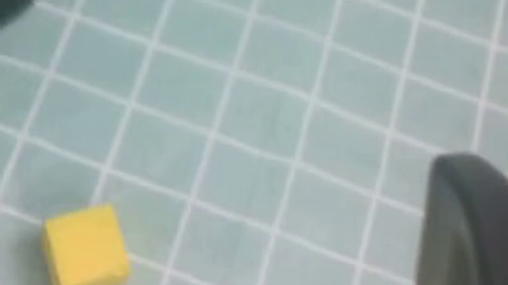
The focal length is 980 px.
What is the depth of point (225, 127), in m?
0.57
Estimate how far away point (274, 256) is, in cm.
53.9
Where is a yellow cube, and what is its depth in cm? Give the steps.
Position in the image: (85, 253)
Edge pixels: (48, 263), (123, 244)
Size in pixels = √((123 - 48)² + (263 - 244)²) = 77 px
Physical size ≈ 3.8 cm
Distance from the camera = focal length · physical size / size in pixels = 980 · 3.8 / 77 = 48.4 cm
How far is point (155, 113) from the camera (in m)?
0.57
